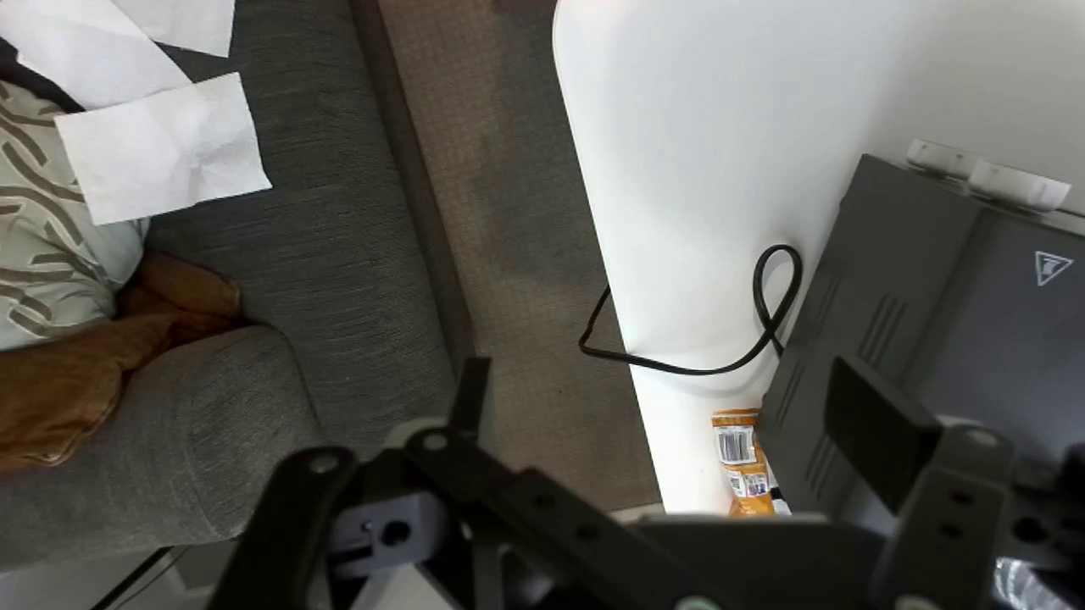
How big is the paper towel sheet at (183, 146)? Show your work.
Physical size ≈ 25.4 cm
Edges: (75, 173), (254, 129)
Apparent size = √((254 − 75)² + (173 − 129)²) = 184 px
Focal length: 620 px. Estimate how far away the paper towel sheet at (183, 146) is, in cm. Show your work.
Distance from the camera = focal length × physical size / apparent size = 620 × 25.4 / 184 = 85.6 cm
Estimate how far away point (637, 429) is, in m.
1.403
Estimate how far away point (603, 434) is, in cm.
141.7
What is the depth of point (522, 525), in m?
0.086
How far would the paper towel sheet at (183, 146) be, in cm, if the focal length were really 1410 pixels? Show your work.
Distance from the camera = focal length × physical size / apparent size = 1410 × 25.4 / 184 = 194.6 cm
